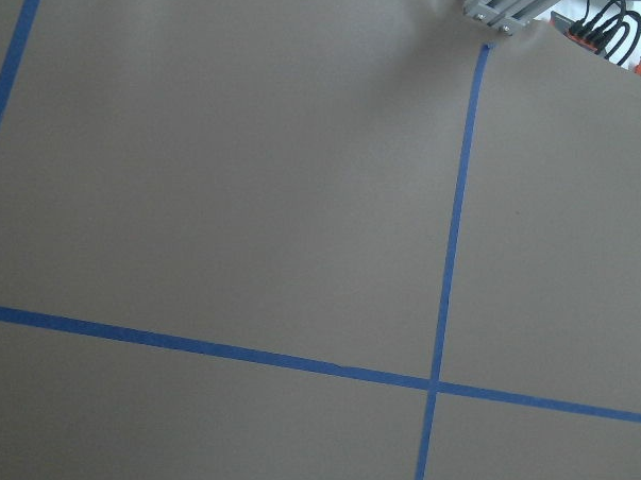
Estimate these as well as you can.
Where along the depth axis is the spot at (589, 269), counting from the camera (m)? The distance between the lens and the spot at (589, 269) is 0.541 meters.
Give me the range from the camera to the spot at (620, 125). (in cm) The camera is separated from the spot at (620, 125) by 57.7 centimeters.
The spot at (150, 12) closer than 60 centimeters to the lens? Yes
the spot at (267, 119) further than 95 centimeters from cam No
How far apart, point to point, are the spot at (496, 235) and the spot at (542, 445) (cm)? Measured point to point, the spot at (496, 235) and the spot at (542, 445) are 21.6 centimeters apart.
